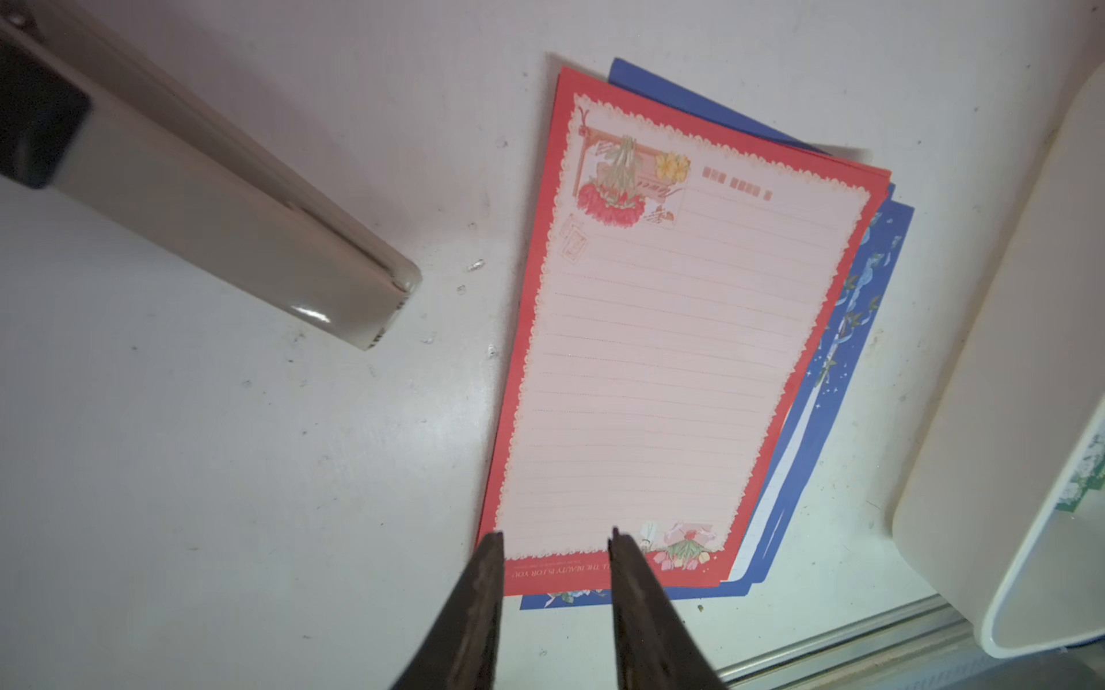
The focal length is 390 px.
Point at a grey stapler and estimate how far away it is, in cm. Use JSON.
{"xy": [240, 240], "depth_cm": 10.9}
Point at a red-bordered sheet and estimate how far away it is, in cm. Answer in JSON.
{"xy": [669, 357], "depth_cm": 20.2}
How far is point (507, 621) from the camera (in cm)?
23.3
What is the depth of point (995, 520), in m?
0.217
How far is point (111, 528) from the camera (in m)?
0.164
